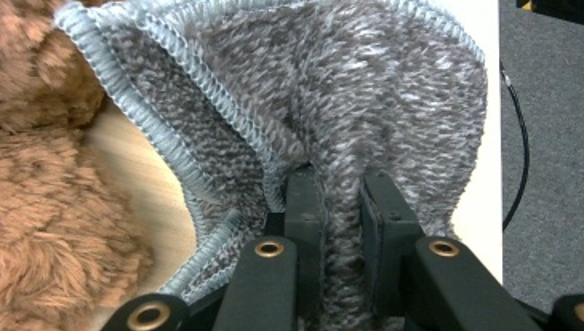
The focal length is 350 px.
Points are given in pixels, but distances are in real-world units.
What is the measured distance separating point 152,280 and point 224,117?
0.105 m

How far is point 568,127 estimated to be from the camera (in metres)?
1.018

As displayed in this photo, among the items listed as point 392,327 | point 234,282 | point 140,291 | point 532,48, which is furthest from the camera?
point 532,48

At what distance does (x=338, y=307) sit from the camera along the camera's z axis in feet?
0.293

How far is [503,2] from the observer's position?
1189 mm

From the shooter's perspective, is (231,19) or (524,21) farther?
(524,21)

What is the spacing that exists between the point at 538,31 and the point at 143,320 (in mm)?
1476

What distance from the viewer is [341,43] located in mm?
99

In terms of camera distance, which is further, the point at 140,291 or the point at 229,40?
the point at 140,291

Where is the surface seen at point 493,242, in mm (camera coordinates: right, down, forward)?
(110, 42, 184)

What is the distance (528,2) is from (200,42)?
4.899 feet

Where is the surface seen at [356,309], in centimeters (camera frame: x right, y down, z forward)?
(1.7, 3.8, 8.9)

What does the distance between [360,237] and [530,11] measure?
147.1cm

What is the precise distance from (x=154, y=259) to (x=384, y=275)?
12.6cm

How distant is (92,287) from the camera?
15.8 cm

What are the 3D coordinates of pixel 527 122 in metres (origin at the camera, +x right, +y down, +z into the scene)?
(0.708, -0.130, 1.015)

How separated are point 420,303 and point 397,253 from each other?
0.037 feet

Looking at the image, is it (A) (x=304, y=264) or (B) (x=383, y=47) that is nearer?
(A) (x=304, y=264)

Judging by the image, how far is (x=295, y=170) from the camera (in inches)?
4.36

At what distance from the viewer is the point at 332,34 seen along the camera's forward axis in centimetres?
9.9

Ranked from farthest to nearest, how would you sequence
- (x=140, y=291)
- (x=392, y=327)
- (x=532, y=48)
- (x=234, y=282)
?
1. (x=532, y=48)
2. (x=140, y=291)
3. (x=392, y=327)
4. (x=234, y=282)

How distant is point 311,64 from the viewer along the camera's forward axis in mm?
101

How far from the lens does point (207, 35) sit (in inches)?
3.66
